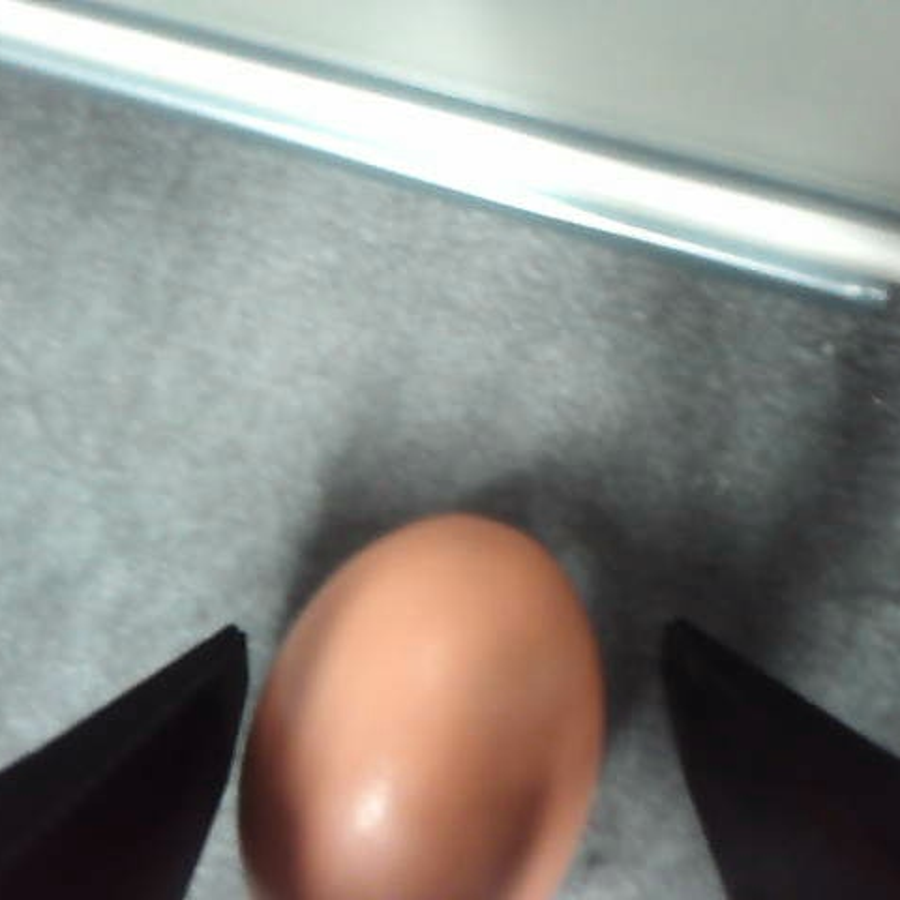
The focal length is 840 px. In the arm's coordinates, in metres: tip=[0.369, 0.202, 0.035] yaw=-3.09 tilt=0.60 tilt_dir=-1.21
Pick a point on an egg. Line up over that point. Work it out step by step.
Egg: at (426, 741)
Where the gripper would land: (458, 650)
Error right in the image: about 0.003 m
Error up in the image: about -0.008 m
Image right, in the arm's axes = (cos(yaw), sin(yaw)) = (cos(-3.09), sin(-3.09)) = (-0.999, -0.052)
Image up, in the arm's axes = (-sin(yaw), cos(yaw)) = (0.052, -0.999)
Move = error right * image right + error up * image up = 0.003 * (-0.999, -0.052) + (-0.008) * (0.052, -0.999) = (-0.003, 0.008) m
New position = tip + move = (0.369, 0.202) + (-0.003, 0.008) = (0.366, 0.210) m
Distance to move = sqrt((-0.003)^2 + 0.008^2) = 0.009 m
Lined up before moving (within 0.02 m)? 0.009 < 0.02, so yes
